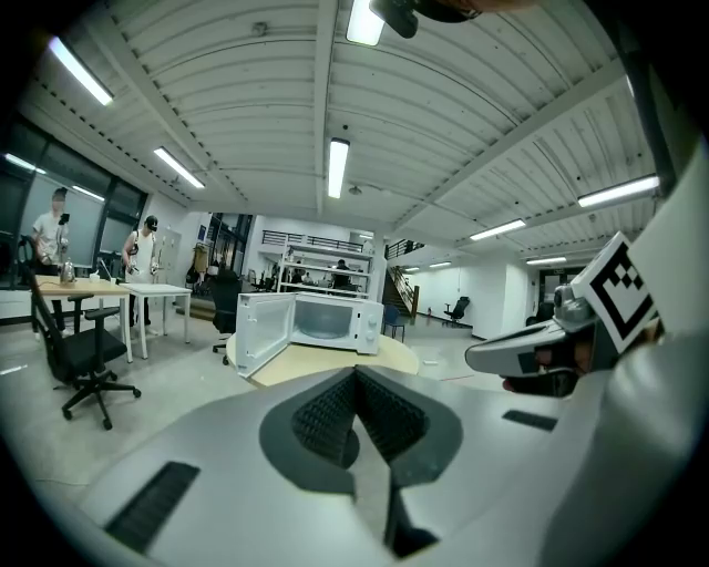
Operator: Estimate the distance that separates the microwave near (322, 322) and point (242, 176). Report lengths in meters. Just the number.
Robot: 3.3
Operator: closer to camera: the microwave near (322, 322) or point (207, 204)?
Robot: microwave near (322, 322)
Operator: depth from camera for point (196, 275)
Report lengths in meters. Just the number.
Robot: 3.2
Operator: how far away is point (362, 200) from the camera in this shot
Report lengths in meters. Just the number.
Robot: 3.2
